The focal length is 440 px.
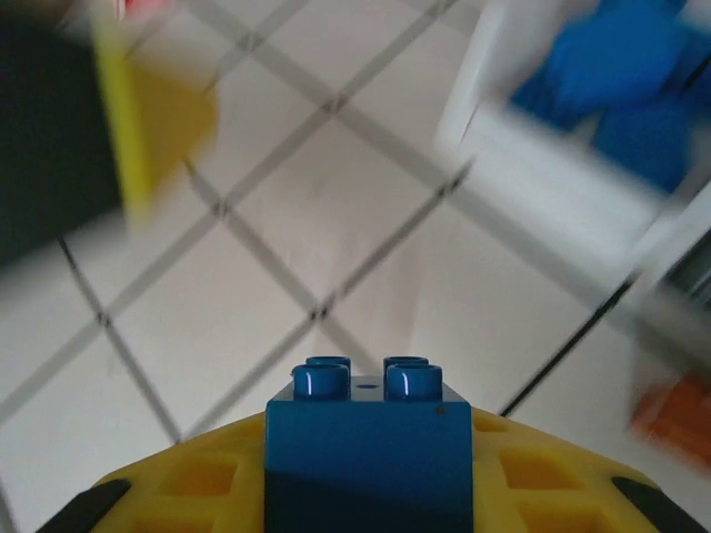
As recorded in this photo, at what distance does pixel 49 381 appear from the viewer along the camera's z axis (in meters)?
0.266

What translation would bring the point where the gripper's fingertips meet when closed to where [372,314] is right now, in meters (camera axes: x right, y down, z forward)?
(0.007, -0.012, 0.138)

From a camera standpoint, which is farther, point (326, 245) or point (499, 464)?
point (326, 245)

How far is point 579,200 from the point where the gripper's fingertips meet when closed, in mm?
143

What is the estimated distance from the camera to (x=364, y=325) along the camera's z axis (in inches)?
9.04

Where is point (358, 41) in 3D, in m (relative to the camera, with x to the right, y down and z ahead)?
(0.002, -0.159, 0.302)

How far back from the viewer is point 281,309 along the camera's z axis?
0.803 ft

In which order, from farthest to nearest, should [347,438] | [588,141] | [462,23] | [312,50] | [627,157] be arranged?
[312,50] → [462,23] → [588,141] → [627,157] → [347,438]

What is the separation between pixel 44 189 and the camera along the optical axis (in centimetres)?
7.6

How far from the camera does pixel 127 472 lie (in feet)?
0.210

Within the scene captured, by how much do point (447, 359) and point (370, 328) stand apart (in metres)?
0.042

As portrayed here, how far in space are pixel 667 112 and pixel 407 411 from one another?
0.209 meters

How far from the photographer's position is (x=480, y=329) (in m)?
0.215

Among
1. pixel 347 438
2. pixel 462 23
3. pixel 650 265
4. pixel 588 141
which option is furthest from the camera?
pixel 462 23

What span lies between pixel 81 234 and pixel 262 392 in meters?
0.163

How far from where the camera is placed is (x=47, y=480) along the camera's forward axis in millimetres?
243

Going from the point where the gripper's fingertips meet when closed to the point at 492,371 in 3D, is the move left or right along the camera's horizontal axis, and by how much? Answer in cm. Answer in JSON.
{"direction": "right", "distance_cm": 6.3}

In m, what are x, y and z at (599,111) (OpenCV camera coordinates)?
(0.117, -0.077, 0.209)

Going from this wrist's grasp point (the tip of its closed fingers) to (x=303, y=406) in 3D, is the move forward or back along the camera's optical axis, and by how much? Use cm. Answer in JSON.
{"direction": "back", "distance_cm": 3.1}

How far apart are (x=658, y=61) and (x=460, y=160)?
0.324 feet

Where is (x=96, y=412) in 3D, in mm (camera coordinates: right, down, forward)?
(-149, 81, 250)

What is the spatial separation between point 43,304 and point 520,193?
0.988ft

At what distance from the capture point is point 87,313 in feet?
0.908

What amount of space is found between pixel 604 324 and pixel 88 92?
0.212 meters

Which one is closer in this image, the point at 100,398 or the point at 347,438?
the point at 347,438

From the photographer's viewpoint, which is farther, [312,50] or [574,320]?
[312,50]

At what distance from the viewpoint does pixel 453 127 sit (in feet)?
0.678
